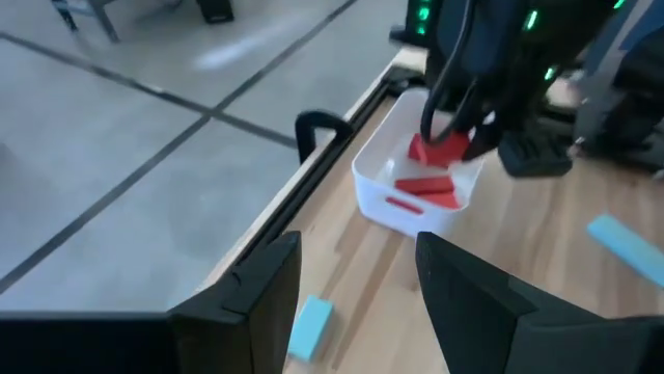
Is the teal block @ x=639, y=254's center x pixel coordinate greater than the red block @ x=437, y=185's?
=> yes
If a rail moved the gripper sideways until it reached the red block @ x=437, y=185, would it carry the gripper right or left in the camera image?
=> right
Want the teal block @ x=639, y=254 closer to the image centre? Push it from which side, left or right?
=> right
